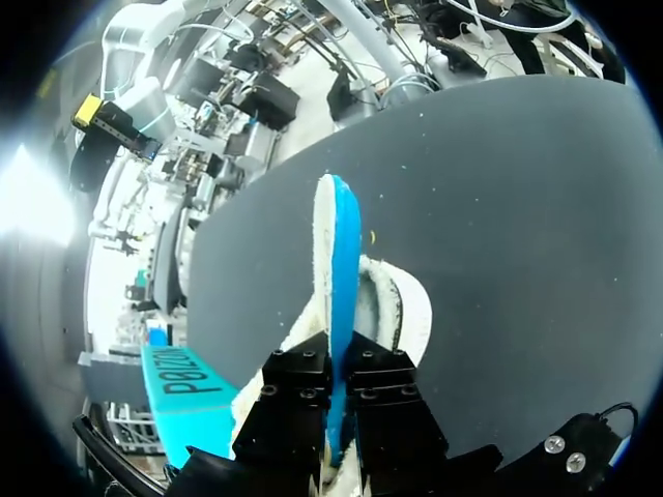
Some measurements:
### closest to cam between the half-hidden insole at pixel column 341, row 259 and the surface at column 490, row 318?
half-hidden insole at pixel column 341, row 259

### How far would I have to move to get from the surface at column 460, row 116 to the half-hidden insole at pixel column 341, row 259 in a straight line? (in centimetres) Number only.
18.6

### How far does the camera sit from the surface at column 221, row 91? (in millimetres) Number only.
1478

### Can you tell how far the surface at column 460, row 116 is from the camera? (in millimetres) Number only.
152

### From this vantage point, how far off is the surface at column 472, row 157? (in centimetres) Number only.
14.3

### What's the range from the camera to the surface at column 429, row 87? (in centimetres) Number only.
64.5

